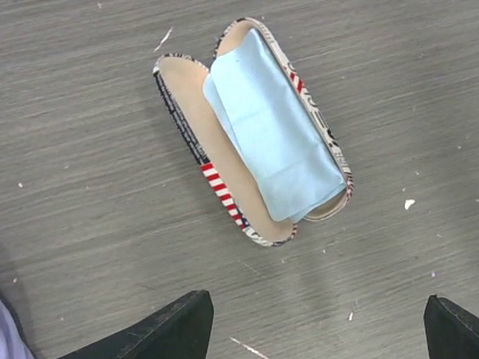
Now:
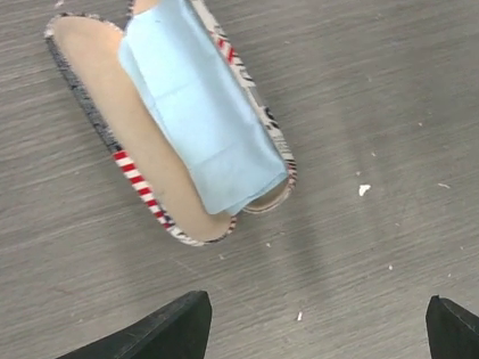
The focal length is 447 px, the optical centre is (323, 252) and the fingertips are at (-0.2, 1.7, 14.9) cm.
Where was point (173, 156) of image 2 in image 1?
[245, 171]
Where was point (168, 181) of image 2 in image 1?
[242, 192]
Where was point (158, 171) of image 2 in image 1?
[234, 183]
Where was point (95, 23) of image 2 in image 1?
[187, 62]
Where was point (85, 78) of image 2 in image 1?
[180, 105]
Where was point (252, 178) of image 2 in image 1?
[313, 189]
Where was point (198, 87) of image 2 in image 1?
[269, 113]
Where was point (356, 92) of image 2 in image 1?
[402, 120]
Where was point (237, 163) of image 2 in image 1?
[300, 177]
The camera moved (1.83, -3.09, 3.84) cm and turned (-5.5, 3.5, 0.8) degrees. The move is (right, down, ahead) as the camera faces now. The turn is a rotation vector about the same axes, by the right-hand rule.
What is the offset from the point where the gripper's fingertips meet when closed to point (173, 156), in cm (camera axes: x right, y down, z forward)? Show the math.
Same point in image 1: (245, 171)
Lens distortion: small
With the camera's turn undone = (245, 171) rotated by (5.5, -3.5, -0.8) degrees = (213, 126)
Shift in x = 213 − 173 = 40 px
Pixels from centre = 213 − 323 = -110 px
Depth = (focal length × move right − pixels from centre × move ahead) / shift = (447 × 1.83 − (-110) × 3.84) / 40 = (818.01 − (-422.4)) / 40 = 1240.41 / 40 = 31.0 cm
Right of the camera = (x − centre x) × depth / focal length = (173 − 323) × 31.0 / 447 = -10.4 cm
Down from the camera = (y − centre y) × depth / focal length = (156 − 252) × 31.0 / 447 = -6.7 cm
From the fingertips = (right, down, depth) − fingertips = (-10.4, -6.7, 31.0) − (-0.2, 1.7, 14.9) = (-10.2, -8.4, 16.1) cm
Would the fingertips close on that exact spot? no
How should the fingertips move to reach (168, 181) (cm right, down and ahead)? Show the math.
Same point in image 1: (242, 192)
Lens distortion: small
With the camera's turn undone = (242, 192) rotated by (5.5, -3.5, -0.8) degrees = (211, 148)
Shift in x = 211 − 168 = 43 px
Pixels from centre = 211 − 323 = -112 px
Depth = (focal length × move right − pixels from centre × move ahead) / shift = (447 × 1.83 − (-112) × 3.84) / 43 = (818.01 − (-430.08)) / 43 = 1248.09 / 43 = 29.0 cm
Right of the camera = (x − centre x) × depth / focal length = (168 − 323) × 29.0 / 447 = -10.1 cm
Down from the camera = (y − centre y) × depth / focal length = (181 − 252) × 29.0 / 447 = -4.6 cm
From the fingertips = (right, down, depth) − fingertips = (-10.1, -4.6, 29.0) − (-0.2, 1.7, 14.9) = (-9.9, -6.3, 14.1) cm
Would the fingertips close on that exact spot? no
